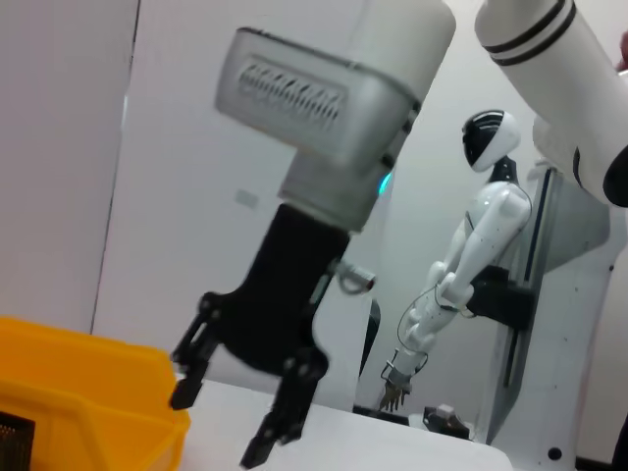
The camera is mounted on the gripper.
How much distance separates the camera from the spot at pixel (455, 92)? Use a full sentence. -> The spot at pixel (455, 92) lies at roughly 252.3 cm from the camera.
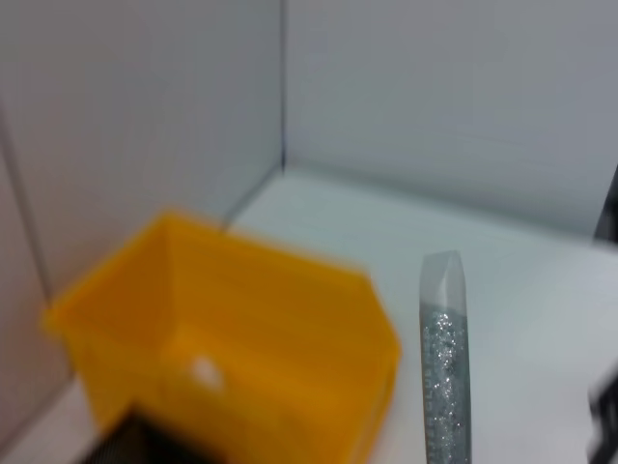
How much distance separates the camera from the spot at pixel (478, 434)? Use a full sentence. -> The spot at pixel (478, 434) lies at roughly 45.4 cm from the camera.
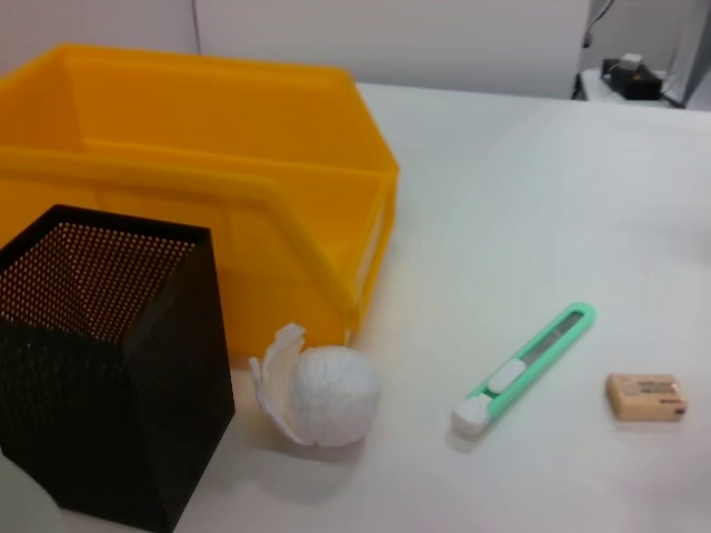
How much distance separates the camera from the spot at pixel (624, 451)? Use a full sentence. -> The spot at pixel (624, 451) lies at roughly 32.0 cm from the camera.
